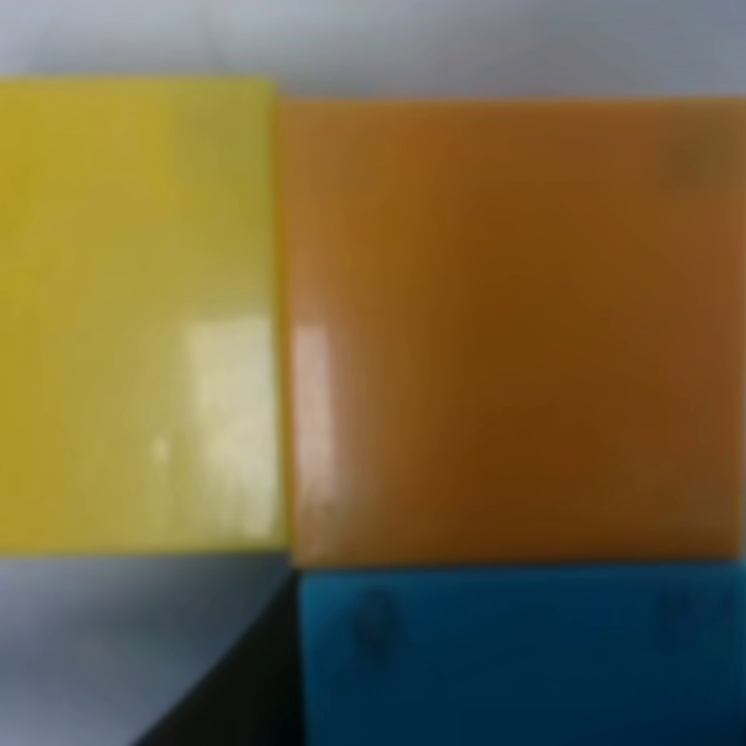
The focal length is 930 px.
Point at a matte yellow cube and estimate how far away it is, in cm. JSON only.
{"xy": [120, 311], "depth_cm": 9.2}
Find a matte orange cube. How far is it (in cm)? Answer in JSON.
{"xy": [515, 327], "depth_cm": 8.8}
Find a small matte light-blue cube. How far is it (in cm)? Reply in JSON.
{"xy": [526, 650], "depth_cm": 9.1}
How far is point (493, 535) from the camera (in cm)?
9.1
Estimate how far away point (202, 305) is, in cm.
9.2
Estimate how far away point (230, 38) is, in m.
0.111
